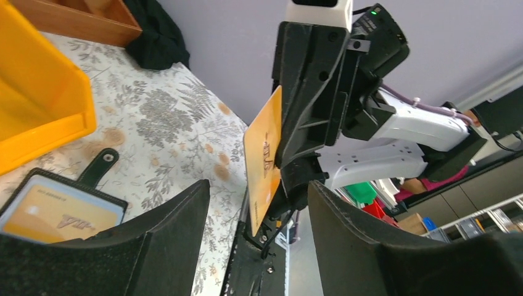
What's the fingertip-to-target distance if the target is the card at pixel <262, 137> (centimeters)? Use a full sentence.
The card at pixel <262, 137> sits 2.6 cm from the gripper's fingertips.
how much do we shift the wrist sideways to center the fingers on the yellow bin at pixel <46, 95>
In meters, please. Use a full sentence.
The left-right offset of the yellow bin at pixel <46, 95> with respect to the end effector is 0.258 m to the left.
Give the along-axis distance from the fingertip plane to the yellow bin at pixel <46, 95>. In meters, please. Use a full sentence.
Looking down the gripper's axis, the fingertips are behind the yellow bin at pixel <46, 95> by 0.171 m.
